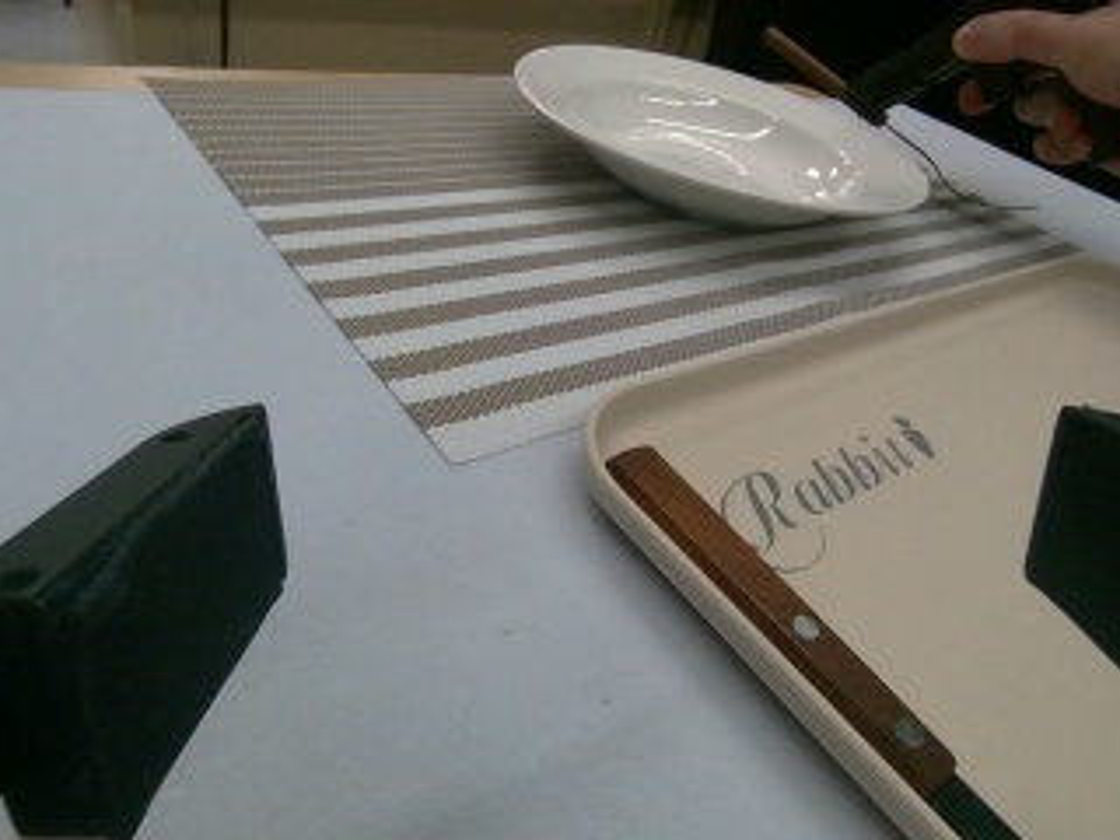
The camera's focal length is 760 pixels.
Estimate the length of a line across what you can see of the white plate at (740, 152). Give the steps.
Physical size ~ 19.1 cm
Opposite edges: (524, 90), (918, 202)
Size in pixels = sqrt((918 - 524)**2 + (202 - 90)**2) = 410 px
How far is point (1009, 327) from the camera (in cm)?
34.0
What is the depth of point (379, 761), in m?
0.136
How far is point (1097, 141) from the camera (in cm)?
40.7
